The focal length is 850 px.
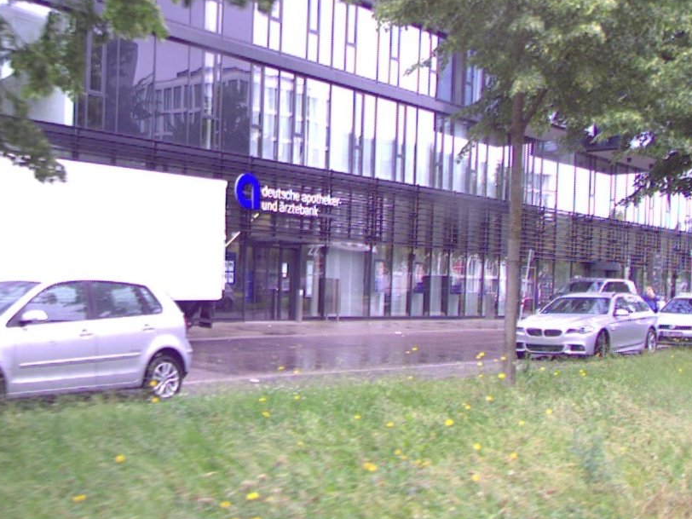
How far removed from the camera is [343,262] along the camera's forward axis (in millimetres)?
30840

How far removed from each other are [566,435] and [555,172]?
37.3m

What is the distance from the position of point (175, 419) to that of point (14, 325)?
2204mm

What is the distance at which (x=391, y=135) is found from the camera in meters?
32.9

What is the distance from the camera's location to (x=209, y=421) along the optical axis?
7.40 meters

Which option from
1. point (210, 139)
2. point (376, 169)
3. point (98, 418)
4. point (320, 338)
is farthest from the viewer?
point (376, 169)

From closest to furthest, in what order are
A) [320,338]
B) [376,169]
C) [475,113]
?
[475,113] < [320,338] < [376,169]

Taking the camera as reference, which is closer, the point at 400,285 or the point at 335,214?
the point at 335,214

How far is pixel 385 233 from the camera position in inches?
1285

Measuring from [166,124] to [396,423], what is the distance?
17998mm

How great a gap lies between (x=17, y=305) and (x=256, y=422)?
108 inches

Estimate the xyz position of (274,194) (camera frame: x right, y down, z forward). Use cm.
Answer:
(-224, -193, 2648)

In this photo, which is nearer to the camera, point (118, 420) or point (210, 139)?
point (118, 420)

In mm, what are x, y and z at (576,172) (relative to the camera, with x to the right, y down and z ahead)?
(10899, -4015, 44612)

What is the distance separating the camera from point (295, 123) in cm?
2828

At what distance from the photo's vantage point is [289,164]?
27.8 meters

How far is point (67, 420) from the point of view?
258 inches

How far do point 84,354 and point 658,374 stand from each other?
8804 mm

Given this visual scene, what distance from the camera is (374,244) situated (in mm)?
32073

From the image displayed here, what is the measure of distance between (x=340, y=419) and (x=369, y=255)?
78.4 feet

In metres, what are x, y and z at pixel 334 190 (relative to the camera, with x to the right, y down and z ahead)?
(-0.48, -2.31, 30.31)

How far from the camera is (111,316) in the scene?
9589mm

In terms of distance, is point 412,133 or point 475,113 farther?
point 412,133
